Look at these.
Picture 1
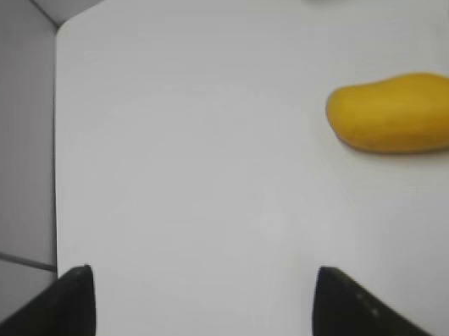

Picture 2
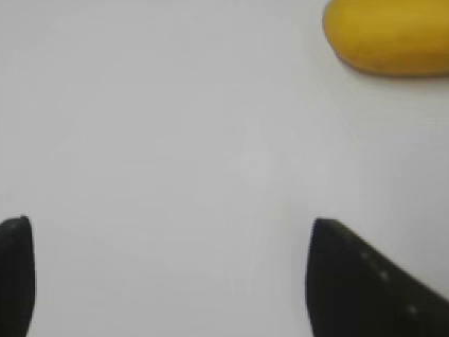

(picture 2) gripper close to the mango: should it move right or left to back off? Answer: Left
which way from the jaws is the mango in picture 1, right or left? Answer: Right
